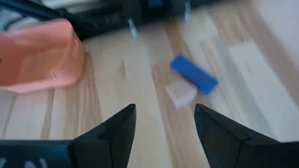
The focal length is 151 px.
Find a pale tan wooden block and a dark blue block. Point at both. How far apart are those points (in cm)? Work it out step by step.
Pale tan wooden block: at (180, 94), depth ≈ 23.3 cm
Dark blue block: at (194, 73), depth ≈ 23.9 cm
Gap across the image ≈ 3.8 cm
Depth gap = 23.9 - 23.3 = 0.6 cm
Total distance = √(gap across the image² + depth gap²) = √(3.8² + 0.6²) = 3.8 cm
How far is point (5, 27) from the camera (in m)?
0.351
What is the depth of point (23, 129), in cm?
27.1
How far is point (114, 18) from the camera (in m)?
0.319
